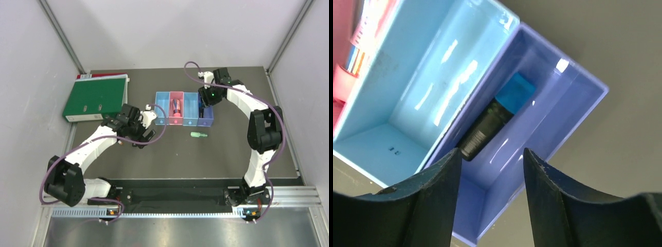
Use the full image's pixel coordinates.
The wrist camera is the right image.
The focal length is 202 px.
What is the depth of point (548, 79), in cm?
20.0
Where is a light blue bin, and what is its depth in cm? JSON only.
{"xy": [411, 103], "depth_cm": 22.3}
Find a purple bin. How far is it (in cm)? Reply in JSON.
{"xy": [567, 124], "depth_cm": 15.5}
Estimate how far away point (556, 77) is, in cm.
19.8
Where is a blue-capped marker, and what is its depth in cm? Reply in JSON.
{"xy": [493, 121], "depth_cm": 20.0}
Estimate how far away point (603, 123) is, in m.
0.208
